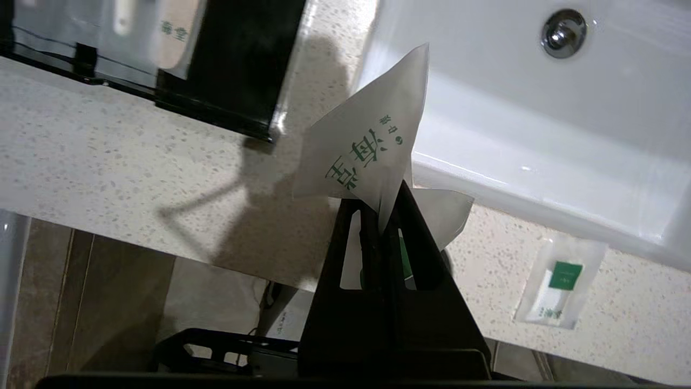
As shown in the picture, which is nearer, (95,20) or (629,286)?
(95,20)

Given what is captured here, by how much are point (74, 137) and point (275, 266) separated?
0.651 feet

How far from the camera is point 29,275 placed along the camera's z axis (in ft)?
1.881

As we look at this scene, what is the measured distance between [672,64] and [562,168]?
0.184 metres

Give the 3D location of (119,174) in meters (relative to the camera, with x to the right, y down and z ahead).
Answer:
(-0.192, -0.021, 0.299)

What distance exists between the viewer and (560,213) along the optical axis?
46.1cm

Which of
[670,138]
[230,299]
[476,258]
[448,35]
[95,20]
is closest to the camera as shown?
[95,20]

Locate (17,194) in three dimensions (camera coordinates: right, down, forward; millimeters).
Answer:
(-278, -4, 297)

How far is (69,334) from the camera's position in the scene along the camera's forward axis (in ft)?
2.197

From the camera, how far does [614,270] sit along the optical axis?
35.7 centimetres

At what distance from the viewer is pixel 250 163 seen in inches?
12.01

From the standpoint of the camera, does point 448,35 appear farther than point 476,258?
Yes

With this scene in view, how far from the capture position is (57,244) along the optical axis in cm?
56.2

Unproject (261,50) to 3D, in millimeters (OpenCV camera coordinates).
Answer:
(-66, -116, 275)

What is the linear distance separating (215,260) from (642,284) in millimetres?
434

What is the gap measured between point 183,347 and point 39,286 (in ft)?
1.142

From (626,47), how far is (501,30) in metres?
0.169

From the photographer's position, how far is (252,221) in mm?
318

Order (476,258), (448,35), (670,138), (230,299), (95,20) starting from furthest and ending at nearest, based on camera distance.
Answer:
(230,299), (670,138), (448,35), (476,258), (95,20)

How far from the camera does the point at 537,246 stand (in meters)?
0.342

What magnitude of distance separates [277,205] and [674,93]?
0.535 meters

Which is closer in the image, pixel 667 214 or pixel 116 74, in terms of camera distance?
pixel 116 74

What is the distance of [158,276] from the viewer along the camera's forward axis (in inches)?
43.61
